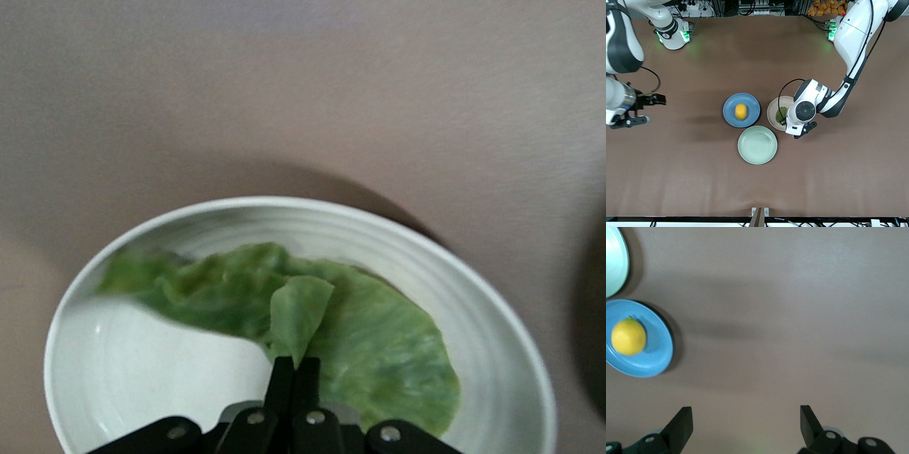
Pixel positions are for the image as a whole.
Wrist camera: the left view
Comparing pixel (180, 418) and the beige plate at pixel (123, 361), the more distant object is the beige plate at pixel (123, 361).
The 3D distance between pixel (180, 418) and the beige plate at pixel (123, 361) comes to 8.6 cm.
The z-distance from the camera to pixel (263, 421) is 11.7 cm.
The distance from the camera to pixel (23, 289) exceeds that to pixel (429, 105) by 5.4 cm.
